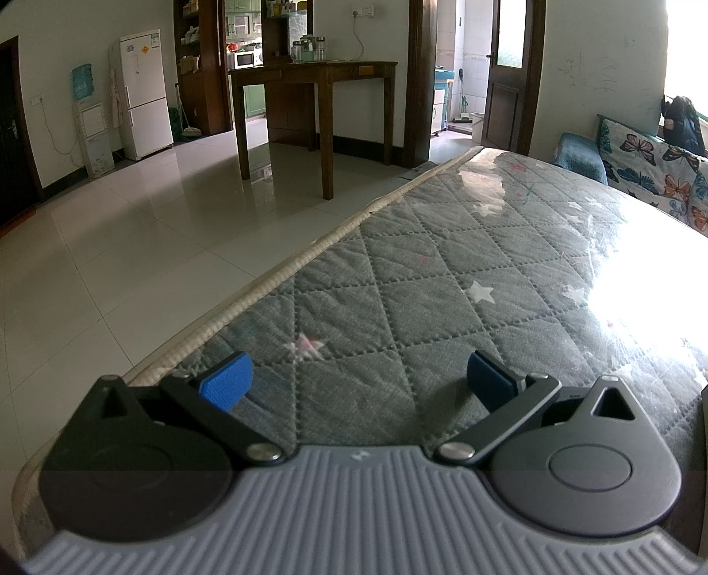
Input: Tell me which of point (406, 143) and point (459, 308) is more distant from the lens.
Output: point (406, 143)
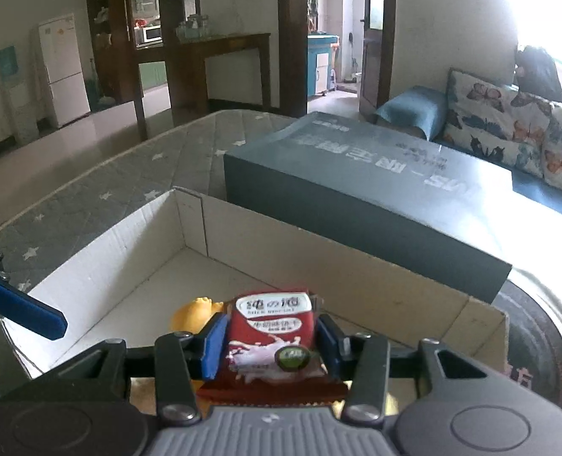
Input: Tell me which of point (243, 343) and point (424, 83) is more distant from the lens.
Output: point (424, 83)
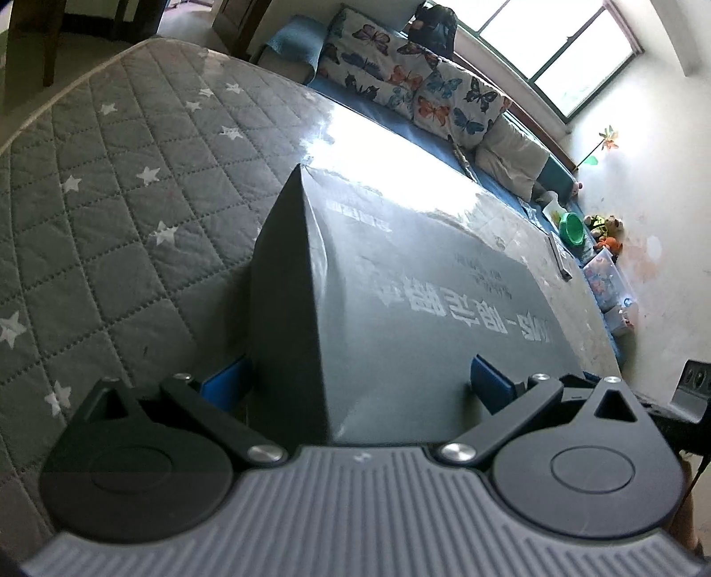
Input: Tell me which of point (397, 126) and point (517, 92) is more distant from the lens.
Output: point (517, 92)
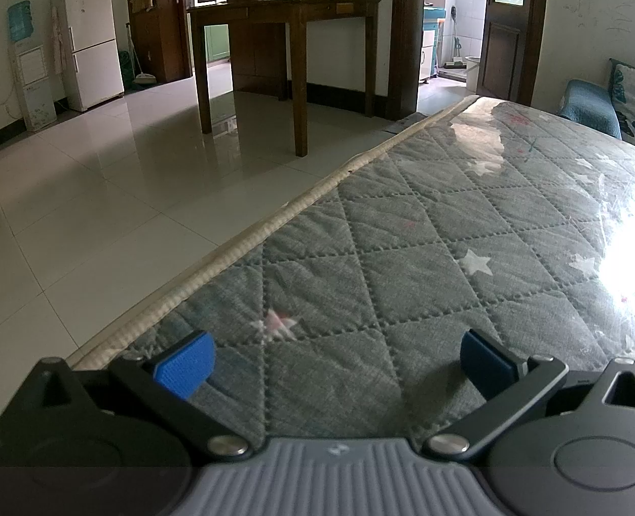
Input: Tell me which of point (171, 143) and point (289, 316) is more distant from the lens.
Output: point (171, 143)
